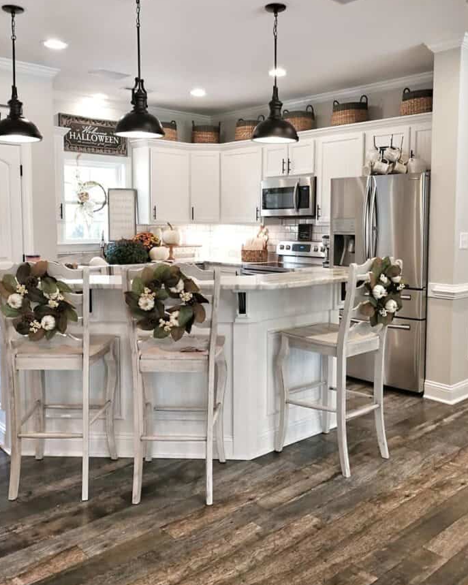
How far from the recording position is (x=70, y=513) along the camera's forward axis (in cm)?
280

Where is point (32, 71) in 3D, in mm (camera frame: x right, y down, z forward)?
(-1759, -1926, 4981)

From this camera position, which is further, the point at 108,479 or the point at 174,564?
the point at 108,479

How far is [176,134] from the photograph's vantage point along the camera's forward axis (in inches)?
269

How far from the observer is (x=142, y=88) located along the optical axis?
361cm

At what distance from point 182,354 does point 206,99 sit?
427cm

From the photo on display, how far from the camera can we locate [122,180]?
6711mm

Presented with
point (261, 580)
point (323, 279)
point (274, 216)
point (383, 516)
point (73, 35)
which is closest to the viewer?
point (261, 580)

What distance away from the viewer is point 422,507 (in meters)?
2.88

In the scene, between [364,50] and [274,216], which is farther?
[274,216]

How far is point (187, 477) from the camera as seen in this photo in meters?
3.19

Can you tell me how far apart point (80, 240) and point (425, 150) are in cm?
369

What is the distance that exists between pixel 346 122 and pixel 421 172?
1243mm

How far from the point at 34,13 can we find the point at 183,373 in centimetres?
256

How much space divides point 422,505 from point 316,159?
151 inches

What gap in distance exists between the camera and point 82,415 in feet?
11.3

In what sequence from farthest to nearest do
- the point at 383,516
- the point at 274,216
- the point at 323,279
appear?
the point at 274,216 > the point at 323,279 > the point at 383,516

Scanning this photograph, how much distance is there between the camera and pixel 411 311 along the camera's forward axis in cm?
472

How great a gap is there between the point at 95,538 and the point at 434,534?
4.99 ft

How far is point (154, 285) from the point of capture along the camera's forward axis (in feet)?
8.88

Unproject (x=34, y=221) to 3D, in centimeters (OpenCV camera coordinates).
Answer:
(-177, -63, 509)

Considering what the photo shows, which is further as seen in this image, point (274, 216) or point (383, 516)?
point (274, 216)

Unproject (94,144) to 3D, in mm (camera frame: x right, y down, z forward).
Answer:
(-1549, -1640, 6351)
